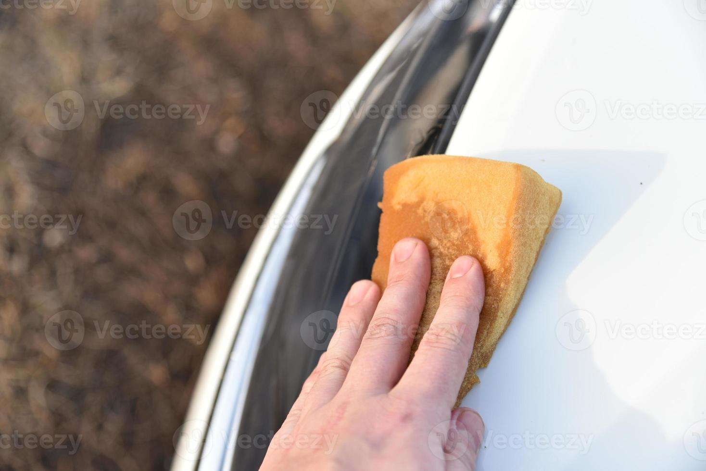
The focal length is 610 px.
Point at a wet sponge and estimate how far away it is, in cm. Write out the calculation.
Location: (469, 227)
Endpoints: (442, 155), (501, 335)
Size in pixels = sqrt((501 - 442)^2 + (335 - 155)^2) = 189 px
Physical size ≈ 9.8 cm
Depth = focal length * physical size / size in pixels = 610 * 9.8 / 189 = 31.6 cm
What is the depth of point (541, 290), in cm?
32.3
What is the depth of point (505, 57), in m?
0.37
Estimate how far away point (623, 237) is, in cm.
32.1
